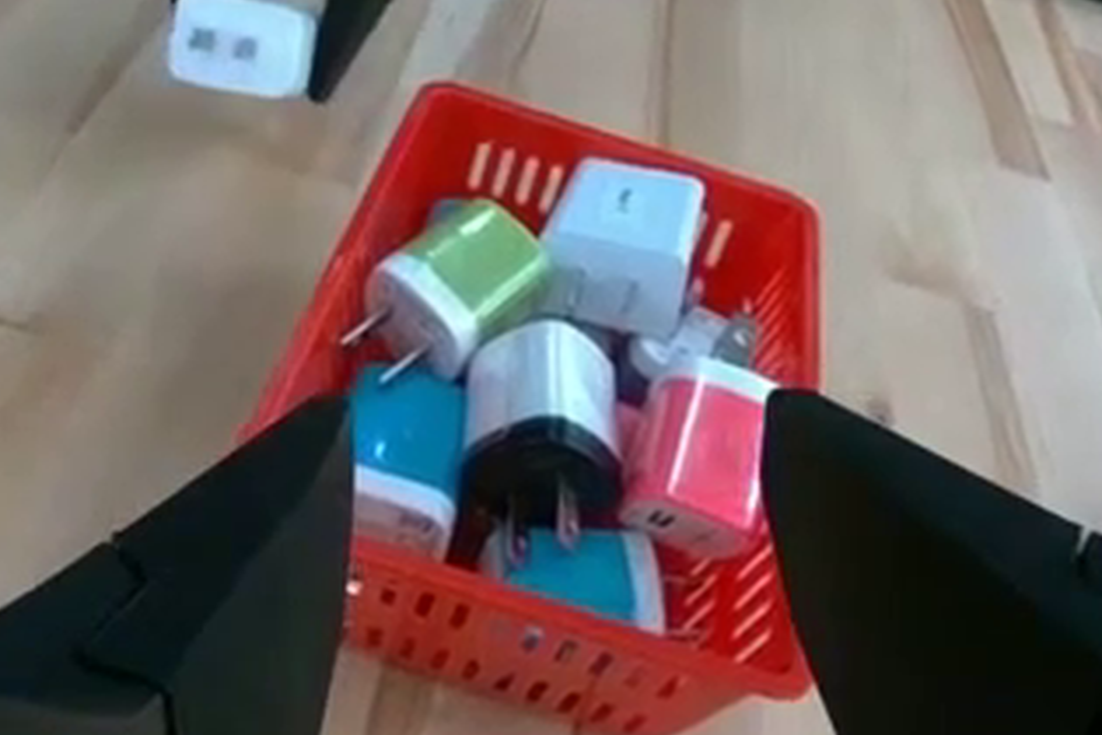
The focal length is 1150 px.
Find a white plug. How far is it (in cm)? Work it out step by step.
Position in the image: (239, 47)
Endpoints: (173, 31), (310, 58)
Apparent size = sqrt((310 - 173)^2 + (58 - 31)^2) = 140 px
True size: about 4.0 cm
Distance from the camera = focal length * true size / apparent size = 1150 * 4.0 / 140 = 32.9 cm
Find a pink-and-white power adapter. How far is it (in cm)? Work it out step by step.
Position in the image: (697, 449)
Endpoints: (688, 552), (715, 358)
Apparent size = sqrt((715 - 688)^2 + (552 - 358)^2) = 196 px
True size: about 4.1 cm
Distance from the camera = focal length * true size / apparent size = 1150 * 4.1 / 196 = 24.1 cm
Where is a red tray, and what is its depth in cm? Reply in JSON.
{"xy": [463, 631], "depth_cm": 22.1}
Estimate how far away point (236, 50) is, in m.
0.33
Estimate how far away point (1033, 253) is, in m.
0.43
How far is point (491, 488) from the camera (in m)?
0.24
